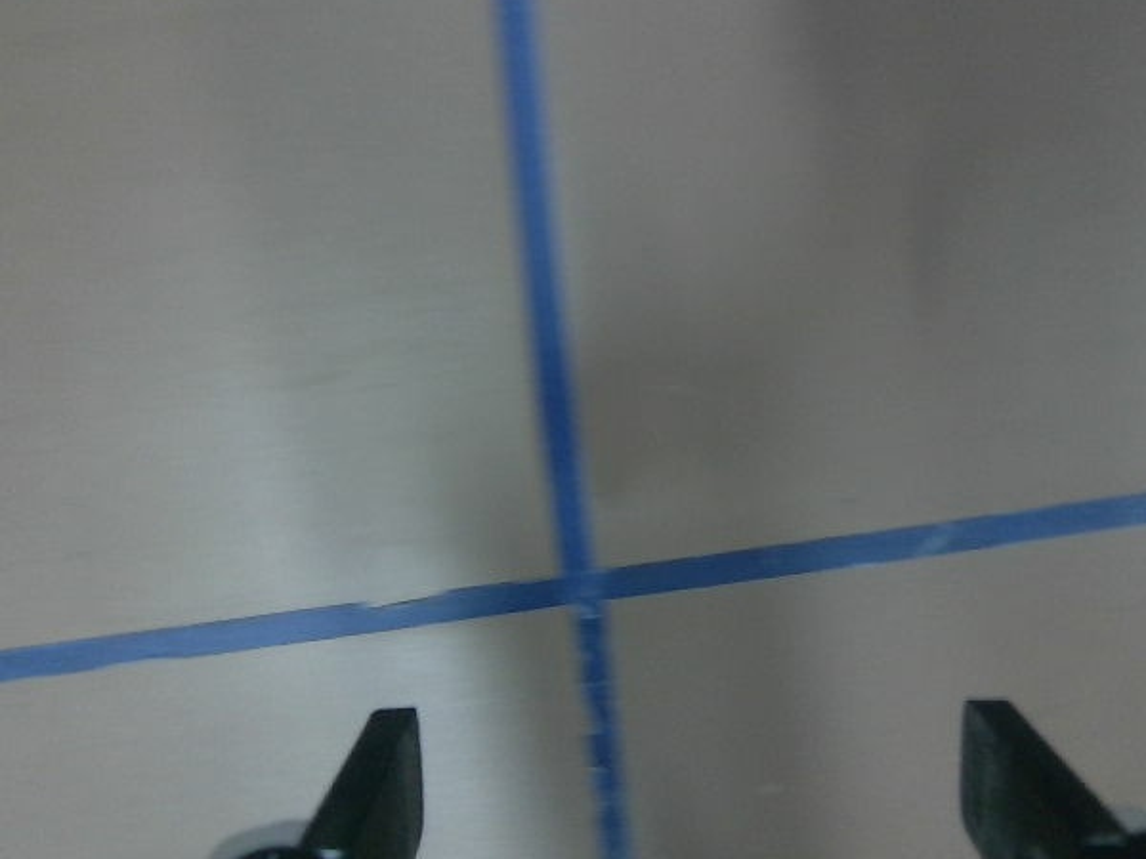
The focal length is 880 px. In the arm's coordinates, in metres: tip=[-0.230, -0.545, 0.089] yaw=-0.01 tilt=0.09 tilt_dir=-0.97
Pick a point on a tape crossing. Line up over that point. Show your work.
Tape crossing: at (577, 586)
Going straight down, the gripper lands at: (641, 543)
Error right in the picture ~ -0.019 m
Error up in the picture ~ -0.013 m
Picture right, in the arm's axes = (cos(yaw), sin(yaw)) = (cos(-0.01), sin(-0.01)) = (1.000, -0.010)
Picture up, in the arm's axes = (-sin(yaw), cos(yaw)) = (0.010, 1.000)
Move = error right * picture right + error up * picture up = -0.019 * (1.000, -0.010) + (-0.013) * (0.010, 1.000) = (-0.019, -0.013) m
New position = tip + move = (-0.230, -0.545) + (-0.019, -0.013) = (-0.249, -0.558) m
Length of the move = sqrt((-0.019)**2 + (-0.013)**2) = 0.023 m
Already lined up (within 0.02 m)? 0.023 >= 0.02, so no
